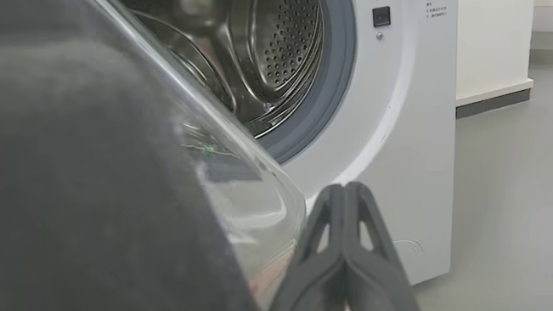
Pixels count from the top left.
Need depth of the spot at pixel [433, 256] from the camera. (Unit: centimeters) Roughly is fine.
67 cm, roughly.

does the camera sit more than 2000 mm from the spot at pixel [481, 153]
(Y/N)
N

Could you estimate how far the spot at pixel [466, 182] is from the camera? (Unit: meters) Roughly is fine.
Somewhere near 0.92 m.

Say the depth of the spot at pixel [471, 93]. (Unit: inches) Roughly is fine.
Looks like 46 in.

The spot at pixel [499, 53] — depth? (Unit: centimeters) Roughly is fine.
I'd estimate 115 cm.

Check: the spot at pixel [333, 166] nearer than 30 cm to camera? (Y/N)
N

